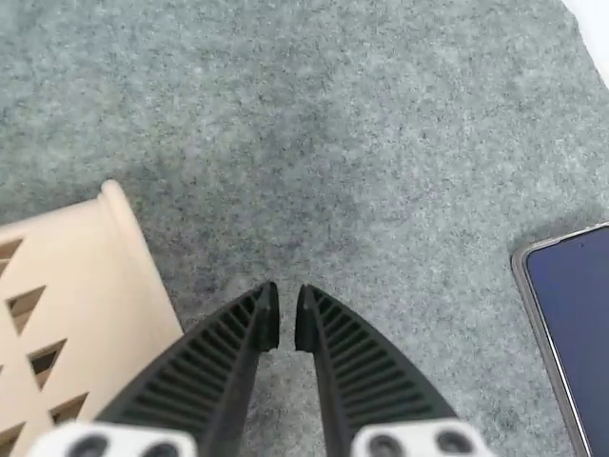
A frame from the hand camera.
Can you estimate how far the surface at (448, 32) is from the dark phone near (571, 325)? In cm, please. About 20.0 centimeters.
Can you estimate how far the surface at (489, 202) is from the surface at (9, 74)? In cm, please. About 26.4 centimeters.
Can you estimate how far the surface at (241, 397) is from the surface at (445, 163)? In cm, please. About 20.5 centimeters.
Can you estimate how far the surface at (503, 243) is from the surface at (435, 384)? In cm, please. About 9.5 centimeters.
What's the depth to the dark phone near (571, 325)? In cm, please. About 25.2 centimeters.
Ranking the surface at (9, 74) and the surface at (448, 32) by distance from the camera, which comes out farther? The surface at (448, 32).
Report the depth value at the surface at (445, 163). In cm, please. About 26.2 centimeters.
